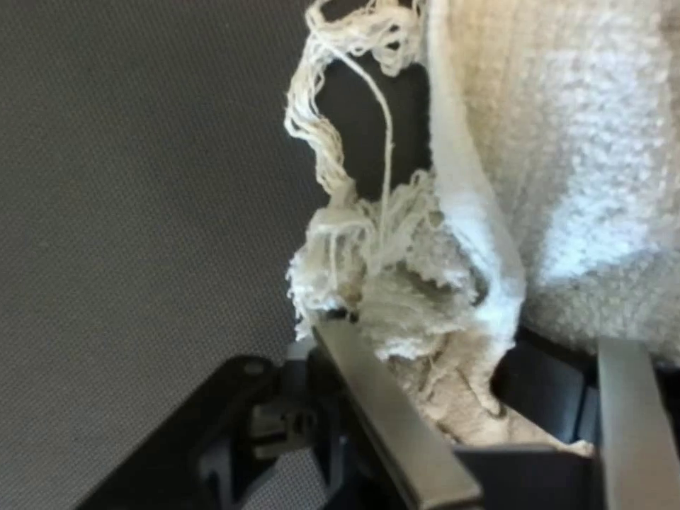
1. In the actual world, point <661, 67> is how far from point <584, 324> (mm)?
57
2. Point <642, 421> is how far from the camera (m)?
0.096
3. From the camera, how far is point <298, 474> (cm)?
17.1
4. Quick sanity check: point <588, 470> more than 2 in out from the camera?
yes
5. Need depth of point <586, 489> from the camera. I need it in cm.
8.6
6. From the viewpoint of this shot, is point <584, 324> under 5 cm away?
no
